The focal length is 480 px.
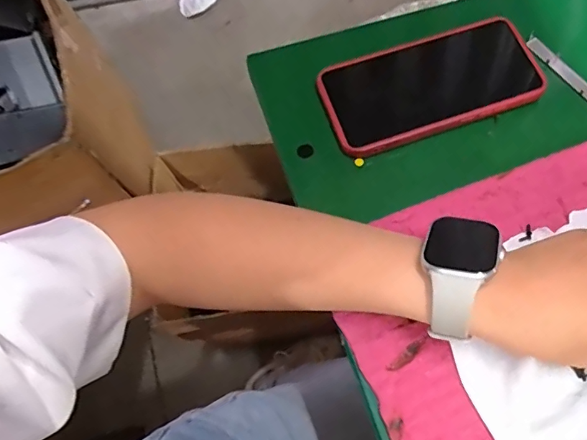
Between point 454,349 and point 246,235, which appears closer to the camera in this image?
point 454,349

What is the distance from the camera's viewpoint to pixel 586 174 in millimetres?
310

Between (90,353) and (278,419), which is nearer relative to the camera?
(90,353)

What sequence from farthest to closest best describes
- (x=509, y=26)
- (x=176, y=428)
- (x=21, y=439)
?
(x=176, y=428) → (x=509, y=26) → (x=21, y=439)

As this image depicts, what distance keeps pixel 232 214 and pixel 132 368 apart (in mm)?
875

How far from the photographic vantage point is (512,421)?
25.3 cm

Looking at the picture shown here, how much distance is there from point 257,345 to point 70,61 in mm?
629

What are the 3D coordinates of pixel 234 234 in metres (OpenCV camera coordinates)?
(-0.033, 0.010, 0.312)

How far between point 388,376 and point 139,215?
183mm

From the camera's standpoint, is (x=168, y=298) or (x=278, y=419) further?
(x=278, y=419)

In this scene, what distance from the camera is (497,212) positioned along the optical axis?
30.9 cm

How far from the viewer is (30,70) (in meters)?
0.758

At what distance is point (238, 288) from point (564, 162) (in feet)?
0.784

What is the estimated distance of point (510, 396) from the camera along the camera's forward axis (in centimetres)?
25.9

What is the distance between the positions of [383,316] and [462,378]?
0.061 m

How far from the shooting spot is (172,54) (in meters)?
1.513

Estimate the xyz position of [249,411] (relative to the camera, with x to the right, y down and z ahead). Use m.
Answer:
(-0.043, 0.206, 0.528)

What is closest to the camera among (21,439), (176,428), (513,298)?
(513,298)

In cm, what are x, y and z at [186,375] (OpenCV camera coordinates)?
(-21.6, 33.7, 109.6)

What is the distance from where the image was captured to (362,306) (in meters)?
0.271

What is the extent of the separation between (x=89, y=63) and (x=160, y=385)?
0.650m

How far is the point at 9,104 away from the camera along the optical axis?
0.757m

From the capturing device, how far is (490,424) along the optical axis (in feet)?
0.839
